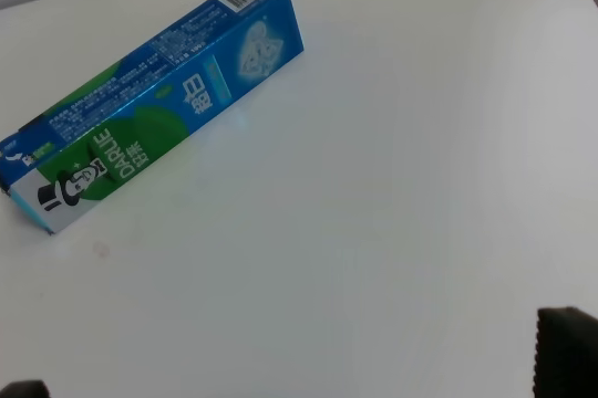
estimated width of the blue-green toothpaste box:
0.07 m.
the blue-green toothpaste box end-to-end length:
0.25 m.
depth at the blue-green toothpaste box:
0.47 m.
